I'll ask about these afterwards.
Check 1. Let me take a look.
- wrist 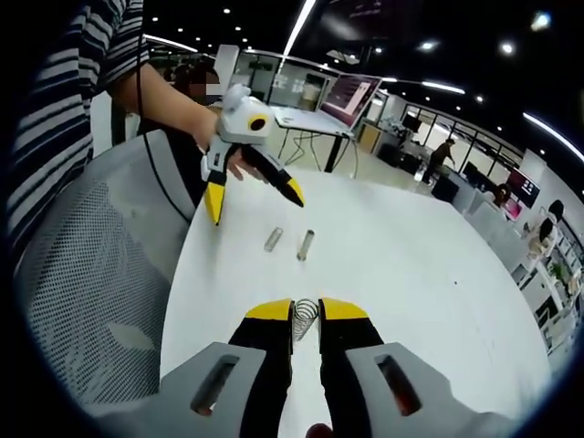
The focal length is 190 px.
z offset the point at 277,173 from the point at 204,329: 4.6 inches
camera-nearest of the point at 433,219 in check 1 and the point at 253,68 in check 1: the point at 433,219 in check 1
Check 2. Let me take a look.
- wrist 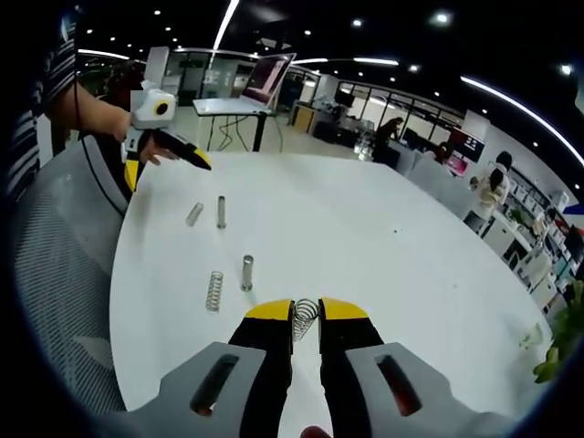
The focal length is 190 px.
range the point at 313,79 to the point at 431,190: 220.0 inches
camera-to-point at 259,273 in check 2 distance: 10.3 inches
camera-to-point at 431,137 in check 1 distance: 167.8 inches
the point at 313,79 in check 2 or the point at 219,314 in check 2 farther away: the point at 313,79 in check 2
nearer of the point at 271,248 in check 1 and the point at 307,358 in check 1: the point at 307,358 in check 1
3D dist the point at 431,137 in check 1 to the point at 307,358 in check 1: 239.2 inches
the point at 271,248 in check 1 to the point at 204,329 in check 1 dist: 6.7 inches
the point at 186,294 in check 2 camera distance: 7.9 inches
